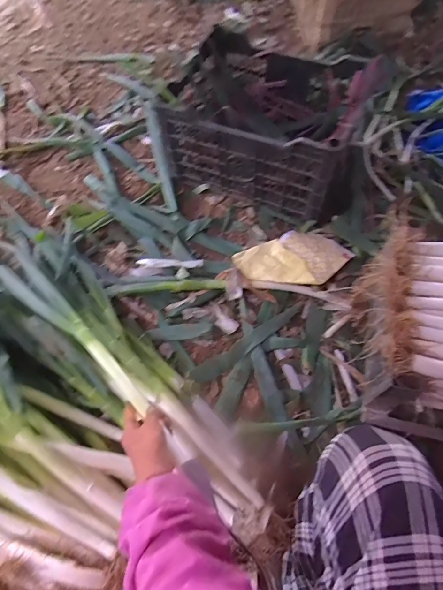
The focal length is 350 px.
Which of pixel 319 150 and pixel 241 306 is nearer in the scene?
pixel 319 150

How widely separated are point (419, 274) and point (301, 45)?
4.037 feet

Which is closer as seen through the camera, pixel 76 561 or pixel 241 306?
pixel 76 561

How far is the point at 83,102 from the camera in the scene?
1.218m

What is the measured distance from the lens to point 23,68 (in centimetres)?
135.9

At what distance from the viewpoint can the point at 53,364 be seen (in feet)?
2.530

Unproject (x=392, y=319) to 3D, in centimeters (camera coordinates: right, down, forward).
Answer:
(24.6, 3.5, 50.4)

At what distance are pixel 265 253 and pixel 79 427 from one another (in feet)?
1.920

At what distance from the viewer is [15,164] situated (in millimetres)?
1114

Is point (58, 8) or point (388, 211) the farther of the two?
point (58, 8)

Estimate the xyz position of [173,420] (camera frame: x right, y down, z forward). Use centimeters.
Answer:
(-9.7, 25.5, 70.7)

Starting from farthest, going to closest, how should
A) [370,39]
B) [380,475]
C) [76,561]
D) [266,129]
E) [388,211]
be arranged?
[370,39] → [266,129] → [388,211] → [76,561] → [380,475]

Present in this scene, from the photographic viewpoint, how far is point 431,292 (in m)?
0.525

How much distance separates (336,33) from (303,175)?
0.721m

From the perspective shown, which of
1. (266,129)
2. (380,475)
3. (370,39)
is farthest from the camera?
(370,39)

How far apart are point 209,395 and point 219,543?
39.0 cm

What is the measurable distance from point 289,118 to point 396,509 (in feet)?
3.306

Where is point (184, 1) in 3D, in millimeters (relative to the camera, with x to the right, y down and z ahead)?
(-153, -1203, 1430)

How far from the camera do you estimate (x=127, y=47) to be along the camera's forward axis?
1.386 m

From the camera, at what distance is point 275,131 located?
106.6 centimetres

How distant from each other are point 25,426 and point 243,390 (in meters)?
0.431

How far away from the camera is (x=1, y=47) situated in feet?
4.702

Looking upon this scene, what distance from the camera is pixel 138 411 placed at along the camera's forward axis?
1.897 feet
